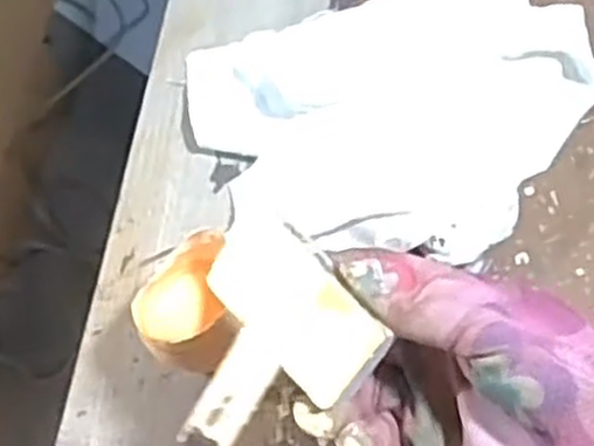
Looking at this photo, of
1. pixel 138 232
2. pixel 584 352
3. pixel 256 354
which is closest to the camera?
pixel 584 352

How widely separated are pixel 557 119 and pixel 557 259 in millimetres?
86

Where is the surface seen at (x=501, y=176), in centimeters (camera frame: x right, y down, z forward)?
(11.4, -2.6, 48.7)

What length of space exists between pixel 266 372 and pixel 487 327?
0.269 ft

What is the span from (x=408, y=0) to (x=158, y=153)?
18.3 centimetres

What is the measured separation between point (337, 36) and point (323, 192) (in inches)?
4.37

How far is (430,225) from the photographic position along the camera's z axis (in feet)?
1.526

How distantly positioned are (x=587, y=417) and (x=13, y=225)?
1314 mm

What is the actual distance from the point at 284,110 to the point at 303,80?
2.3cm

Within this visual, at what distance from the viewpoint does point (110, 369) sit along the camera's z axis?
491 mm

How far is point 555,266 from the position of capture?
1.579 ft

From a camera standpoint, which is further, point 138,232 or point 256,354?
point 138,232

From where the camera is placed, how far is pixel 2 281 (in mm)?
1531

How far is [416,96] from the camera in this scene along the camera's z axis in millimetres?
503

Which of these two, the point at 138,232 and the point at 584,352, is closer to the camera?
the point at 584,352

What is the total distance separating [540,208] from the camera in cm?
49.8

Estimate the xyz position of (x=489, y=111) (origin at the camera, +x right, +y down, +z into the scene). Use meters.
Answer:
(0.110, -0.064, 0.498)

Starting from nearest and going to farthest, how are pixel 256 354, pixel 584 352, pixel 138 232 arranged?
pixel 584 352 → pixel 256 354 → pixel 138 232

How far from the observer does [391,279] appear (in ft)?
1.015

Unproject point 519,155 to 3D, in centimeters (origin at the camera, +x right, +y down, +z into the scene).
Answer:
(12.8, -3.9, 49.7)

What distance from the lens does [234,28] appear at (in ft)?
1.911

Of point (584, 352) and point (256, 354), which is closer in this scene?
point (584, 352)

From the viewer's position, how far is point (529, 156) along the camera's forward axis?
0.500 m
